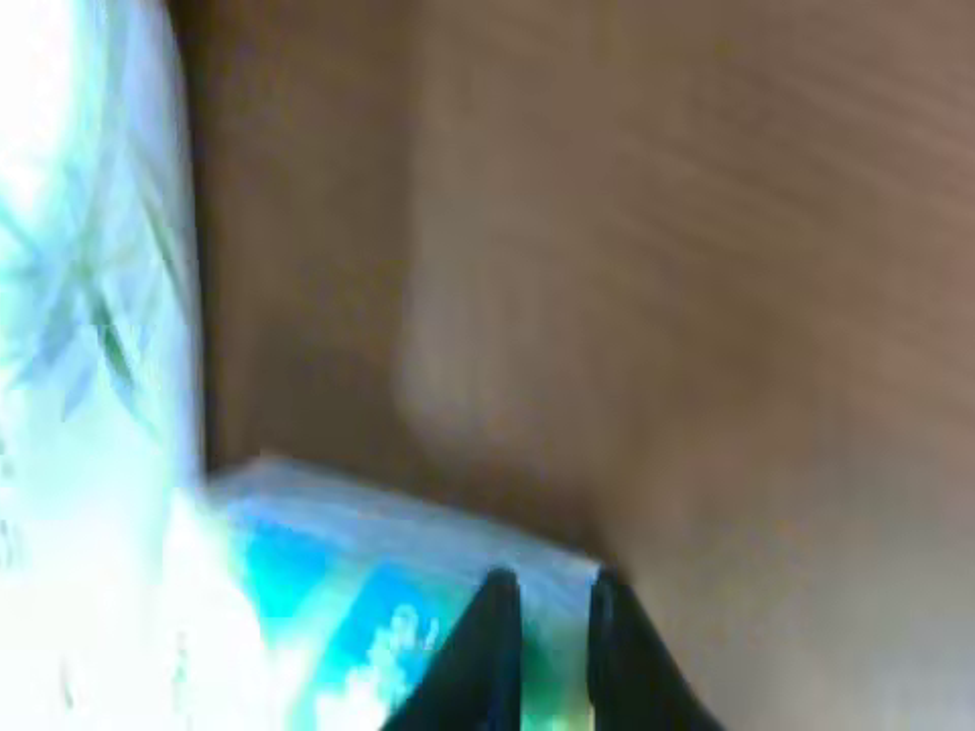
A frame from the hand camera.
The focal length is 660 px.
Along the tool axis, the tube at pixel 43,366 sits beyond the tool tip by 1.7 centimeters.
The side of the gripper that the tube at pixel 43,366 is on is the left.
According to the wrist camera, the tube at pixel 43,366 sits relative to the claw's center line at 3.0 centimeters up.
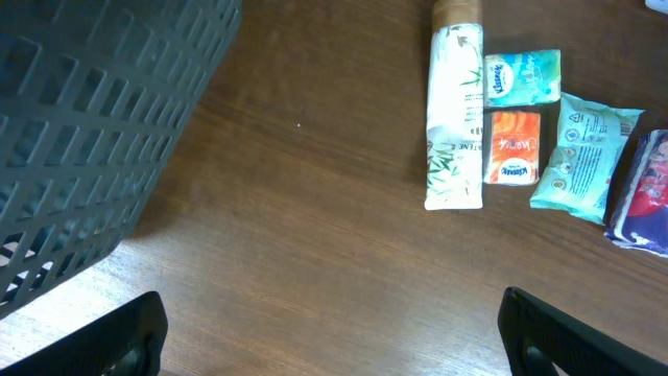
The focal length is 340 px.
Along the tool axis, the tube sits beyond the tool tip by 26.6 centimeters.
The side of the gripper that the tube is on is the right.
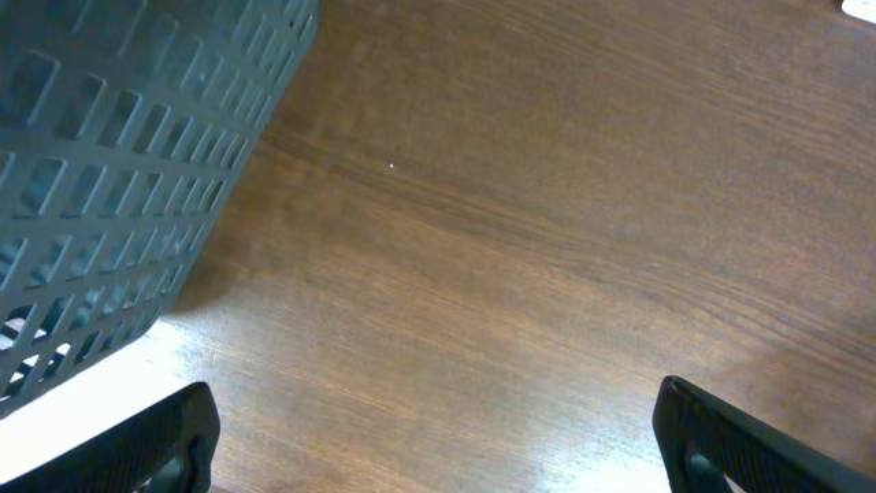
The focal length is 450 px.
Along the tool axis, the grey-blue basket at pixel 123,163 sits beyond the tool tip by 14.0 centimeters.
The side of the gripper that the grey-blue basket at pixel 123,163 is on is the left.
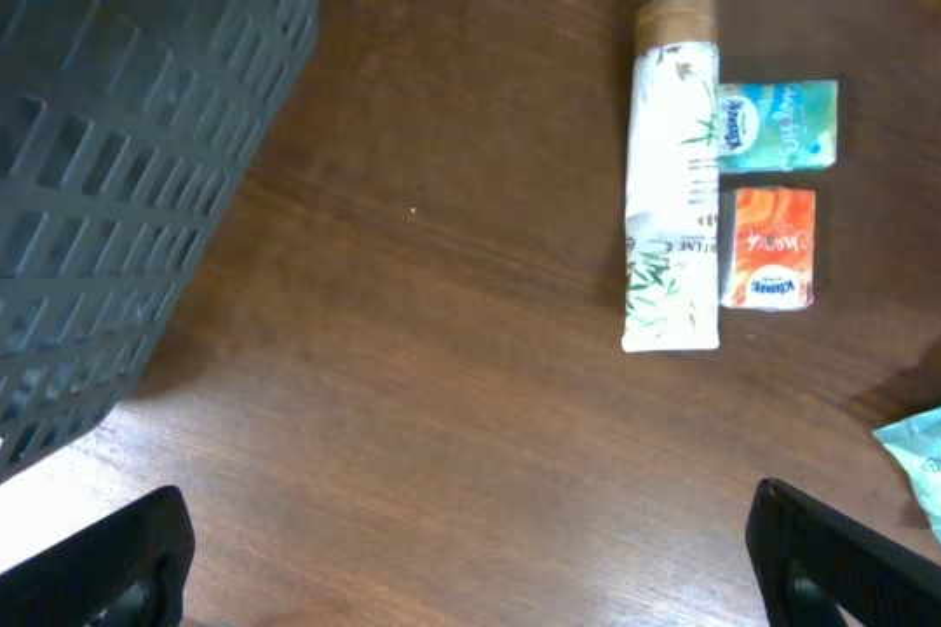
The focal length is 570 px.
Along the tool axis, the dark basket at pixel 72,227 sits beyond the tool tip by 14.5 centimeters.
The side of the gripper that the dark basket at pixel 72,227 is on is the left.
